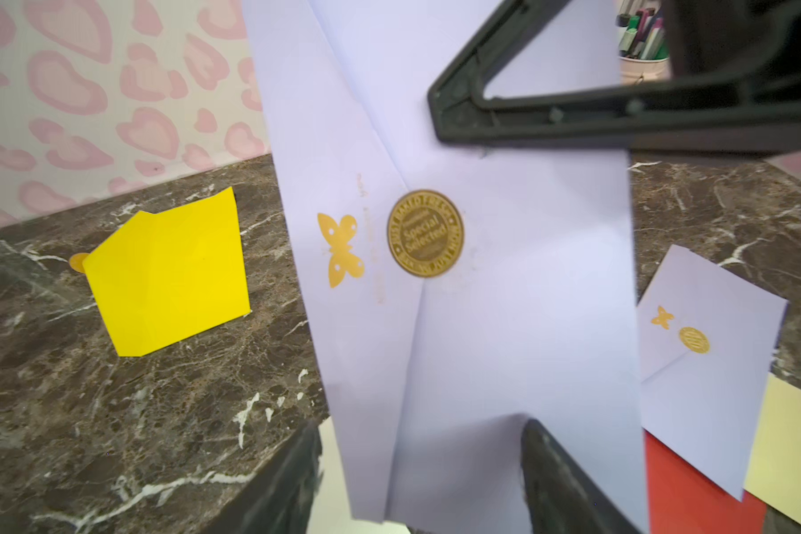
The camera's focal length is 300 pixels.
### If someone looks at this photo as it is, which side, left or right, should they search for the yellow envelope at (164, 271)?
left

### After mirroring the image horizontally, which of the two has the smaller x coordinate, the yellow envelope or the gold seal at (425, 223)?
the gold seal

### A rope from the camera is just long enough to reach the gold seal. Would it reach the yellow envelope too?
no

